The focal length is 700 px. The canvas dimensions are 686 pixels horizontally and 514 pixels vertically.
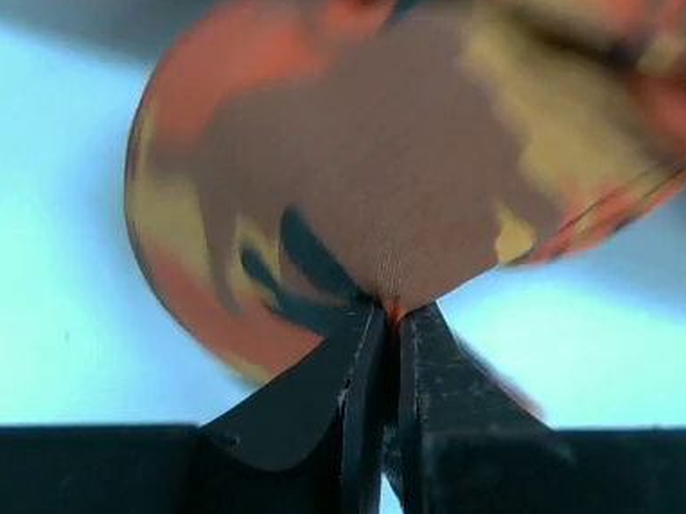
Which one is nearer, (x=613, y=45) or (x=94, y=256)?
(x=613, y=45)

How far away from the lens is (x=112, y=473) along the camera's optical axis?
0.03 m

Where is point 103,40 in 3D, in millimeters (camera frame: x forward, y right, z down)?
(336, -111, -101)

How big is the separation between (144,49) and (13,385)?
164mm

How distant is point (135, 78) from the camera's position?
33.9 centimetres

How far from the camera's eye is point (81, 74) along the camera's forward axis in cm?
33.5

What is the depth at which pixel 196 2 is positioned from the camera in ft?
1.12

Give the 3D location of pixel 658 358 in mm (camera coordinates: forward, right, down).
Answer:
(384, 179, 58)

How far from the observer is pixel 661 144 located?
300mm

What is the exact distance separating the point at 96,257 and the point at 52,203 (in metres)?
0.03

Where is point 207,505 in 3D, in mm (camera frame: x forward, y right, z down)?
(42, -8, 14)

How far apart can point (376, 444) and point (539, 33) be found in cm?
23.4

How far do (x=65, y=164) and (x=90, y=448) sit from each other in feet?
1.06

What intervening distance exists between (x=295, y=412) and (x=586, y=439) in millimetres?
56

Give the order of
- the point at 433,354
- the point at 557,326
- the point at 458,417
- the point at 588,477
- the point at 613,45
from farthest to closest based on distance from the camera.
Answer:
the point at 557,326, the point at 613,45, the point at 433,354, the point at 458,417, the point at 588,477

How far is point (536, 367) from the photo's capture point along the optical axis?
373 mm

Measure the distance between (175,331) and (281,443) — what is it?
27.8 cm

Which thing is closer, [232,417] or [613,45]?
[232,417]

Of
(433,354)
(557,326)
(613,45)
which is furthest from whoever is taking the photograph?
(557,326)

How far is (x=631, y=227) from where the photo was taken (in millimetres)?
381

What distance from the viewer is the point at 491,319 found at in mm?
369

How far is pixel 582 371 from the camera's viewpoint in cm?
37.6

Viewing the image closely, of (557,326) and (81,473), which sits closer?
(81,473)
